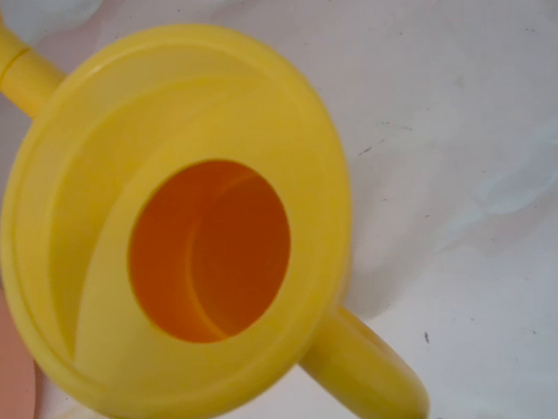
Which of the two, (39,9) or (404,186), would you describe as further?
(39,9)

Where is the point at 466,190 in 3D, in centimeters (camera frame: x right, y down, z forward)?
(9.7, -0.8, 19.0)

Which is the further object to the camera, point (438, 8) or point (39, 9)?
point (39, 9)

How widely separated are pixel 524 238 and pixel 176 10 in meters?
0.245

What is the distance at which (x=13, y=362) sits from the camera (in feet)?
0.629

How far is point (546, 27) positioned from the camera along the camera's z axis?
200mm

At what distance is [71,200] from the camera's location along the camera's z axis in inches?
3.65

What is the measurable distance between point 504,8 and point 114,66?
211mm

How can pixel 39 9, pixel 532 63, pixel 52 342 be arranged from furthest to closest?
pixel 39 9, pixel 532 63, pixel 52 342

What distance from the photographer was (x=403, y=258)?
18.8cm

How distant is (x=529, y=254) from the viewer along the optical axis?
0.177 meters

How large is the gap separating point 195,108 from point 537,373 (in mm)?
187

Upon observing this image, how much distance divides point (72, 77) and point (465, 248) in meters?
0.181

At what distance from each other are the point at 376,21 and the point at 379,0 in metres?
0.012

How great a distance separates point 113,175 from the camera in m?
0.093

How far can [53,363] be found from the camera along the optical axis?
0.085 meters

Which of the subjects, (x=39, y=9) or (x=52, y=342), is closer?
(x=52, y=342)

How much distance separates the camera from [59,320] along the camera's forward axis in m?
0.088

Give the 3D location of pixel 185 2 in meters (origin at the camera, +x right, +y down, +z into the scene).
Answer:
(-0.063, -0.127, 0.250)

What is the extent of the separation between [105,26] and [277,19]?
0.406ft

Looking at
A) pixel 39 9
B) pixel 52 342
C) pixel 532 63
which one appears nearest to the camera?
pixel 52 342

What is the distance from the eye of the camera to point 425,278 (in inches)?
7.23

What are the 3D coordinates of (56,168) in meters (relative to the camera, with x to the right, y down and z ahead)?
(-0.058, -0.010, 0.094)
